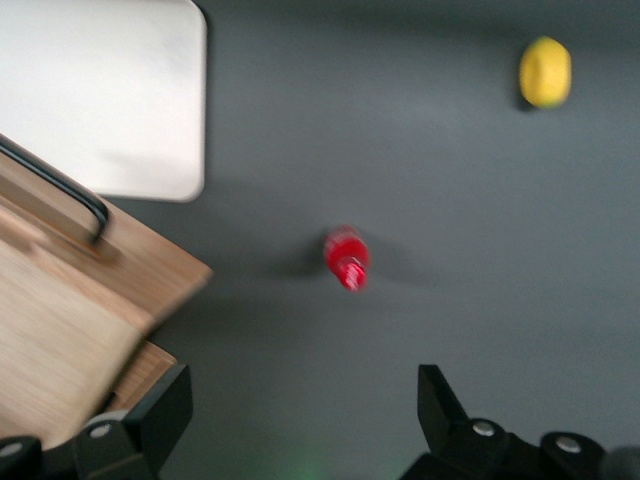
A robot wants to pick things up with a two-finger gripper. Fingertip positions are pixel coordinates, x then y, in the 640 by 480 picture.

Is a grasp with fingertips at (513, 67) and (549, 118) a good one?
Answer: No

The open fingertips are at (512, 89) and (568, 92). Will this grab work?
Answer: Yes

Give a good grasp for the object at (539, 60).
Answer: [[522, 52], [561, 101]]

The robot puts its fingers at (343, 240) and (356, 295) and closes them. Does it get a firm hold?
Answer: Yes

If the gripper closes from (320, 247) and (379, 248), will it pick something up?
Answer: No

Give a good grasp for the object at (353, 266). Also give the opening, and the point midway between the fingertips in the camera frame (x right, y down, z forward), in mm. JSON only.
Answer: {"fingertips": [[321, 268], [379, 267]], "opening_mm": 65, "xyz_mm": [28, 31, 427]}

